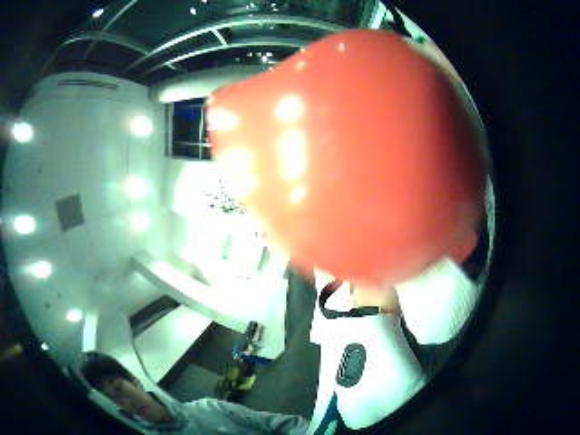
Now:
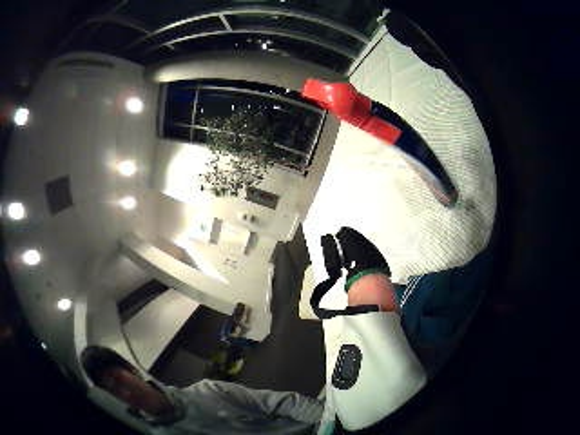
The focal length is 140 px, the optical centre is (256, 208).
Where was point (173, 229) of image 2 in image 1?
[185, 246]
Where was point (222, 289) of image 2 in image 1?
[234, 306]
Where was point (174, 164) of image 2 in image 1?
[184, 181]
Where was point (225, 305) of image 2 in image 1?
[238, 322]
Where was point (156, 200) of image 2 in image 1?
[168, 217]
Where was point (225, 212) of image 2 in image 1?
[236, 229]
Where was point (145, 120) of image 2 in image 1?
[153, 140]
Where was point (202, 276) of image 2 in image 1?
[214, 293]
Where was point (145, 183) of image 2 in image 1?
[157, 201]
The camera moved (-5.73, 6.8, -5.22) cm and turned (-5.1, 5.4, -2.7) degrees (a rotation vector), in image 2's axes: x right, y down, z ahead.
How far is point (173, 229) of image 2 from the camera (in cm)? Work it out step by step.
Match in image 1: (185, 246)
Lens distortion: too large to triangulate
Estimated depth ≈ 383.5 cm
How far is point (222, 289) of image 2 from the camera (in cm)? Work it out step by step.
Match in image 1: (234, 306)
Lens distortion: too large to triangulate
Estimated depth ≈ 274.4 cm
